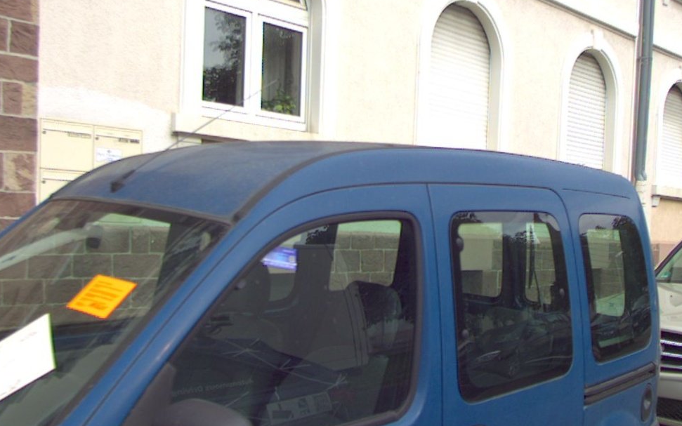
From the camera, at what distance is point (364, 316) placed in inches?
131

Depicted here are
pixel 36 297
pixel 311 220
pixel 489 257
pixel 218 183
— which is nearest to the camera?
pixel 311 220

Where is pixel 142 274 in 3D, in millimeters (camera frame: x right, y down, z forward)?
(-462, 137, 1608)

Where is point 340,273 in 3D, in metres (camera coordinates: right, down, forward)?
(0.00, 0.17, 2.01)

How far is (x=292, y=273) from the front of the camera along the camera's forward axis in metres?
2.62

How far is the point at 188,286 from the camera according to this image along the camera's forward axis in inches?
121

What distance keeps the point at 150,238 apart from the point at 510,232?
46.9 inches

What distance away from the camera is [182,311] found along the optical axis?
3.02 m

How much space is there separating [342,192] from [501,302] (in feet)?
4.56

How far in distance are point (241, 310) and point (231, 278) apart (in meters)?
0.15

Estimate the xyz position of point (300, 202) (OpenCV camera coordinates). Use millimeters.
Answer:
(-94, -21, 1581)

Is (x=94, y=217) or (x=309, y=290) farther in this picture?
(x=309, y=290)

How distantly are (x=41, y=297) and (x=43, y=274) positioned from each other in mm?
105

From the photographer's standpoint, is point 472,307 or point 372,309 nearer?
point 472,307

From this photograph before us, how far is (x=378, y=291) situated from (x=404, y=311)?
0.70ft

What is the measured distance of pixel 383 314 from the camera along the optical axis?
10.7ft

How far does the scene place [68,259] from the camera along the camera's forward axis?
5.86ft

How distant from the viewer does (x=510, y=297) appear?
2.74 meters

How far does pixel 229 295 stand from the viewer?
283 centimetres

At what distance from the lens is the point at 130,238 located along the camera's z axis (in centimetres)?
175

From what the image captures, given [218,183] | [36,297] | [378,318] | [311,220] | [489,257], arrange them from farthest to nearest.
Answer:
[378,318] → [489,257] → [218,183] → [36,297] → [311,220]

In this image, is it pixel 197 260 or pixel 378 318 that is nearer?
pixel 197 260

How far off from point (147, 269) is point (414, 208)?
79cm
